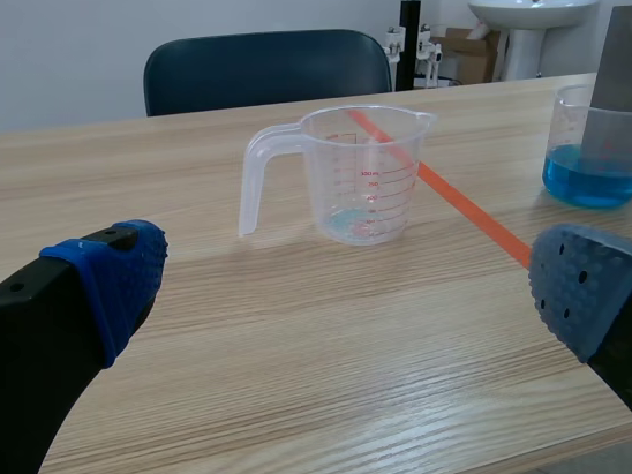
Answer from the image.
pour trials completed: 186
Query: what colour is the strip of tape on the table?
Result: Orange-red
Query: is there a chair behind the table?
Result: Yes, there is.
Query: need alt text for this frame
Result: A clear plastic measuring cup with a handle sits on a wooden table between two gripper fingers.
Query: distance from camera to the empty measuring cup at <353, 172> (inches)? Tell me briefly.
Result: The distance from the camera to the empty measuring cup at <353, 172> is 11.9 inches.
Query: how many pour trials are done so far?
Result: 186 pour trials
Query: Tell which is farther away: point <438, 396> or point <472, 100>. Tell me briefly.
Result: Of the pair point <438, 396> and point <472, 100>, the one farther out is point <472, 100>.
